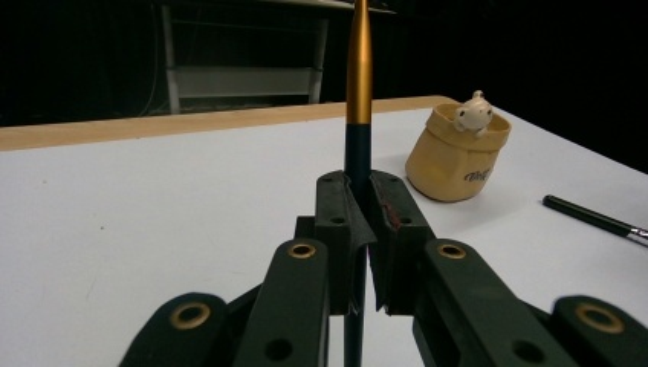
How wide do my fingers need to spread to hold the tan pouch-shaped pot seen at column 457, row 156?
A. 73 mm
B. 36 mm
A
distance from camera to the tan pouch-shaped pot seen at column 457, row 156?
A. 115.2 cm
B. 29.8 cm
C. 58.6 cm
B
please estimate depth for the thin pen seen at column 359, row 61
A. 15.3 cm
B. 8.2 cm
B
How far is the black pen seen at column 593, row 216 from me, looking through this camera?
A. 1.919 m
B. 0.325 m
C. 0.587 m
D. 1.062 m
B
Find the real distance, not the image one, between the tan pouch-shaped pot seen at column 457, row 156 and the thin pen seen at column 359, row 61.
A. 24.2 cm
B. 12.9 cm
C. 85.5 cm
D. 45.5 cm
A
